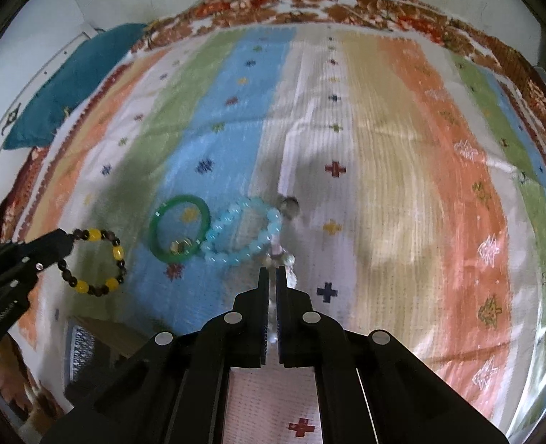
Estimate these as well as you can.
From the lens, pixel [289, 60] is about 30cm away.
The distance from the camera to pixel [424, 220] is 18cm.
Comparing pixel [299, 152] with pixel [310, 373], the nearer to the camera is pixel [310, 373].
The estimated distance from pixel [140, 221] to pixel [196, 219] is 8cm.
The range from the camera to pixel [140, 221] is 22cm.
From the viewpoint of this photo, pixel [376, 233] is 18cm away.
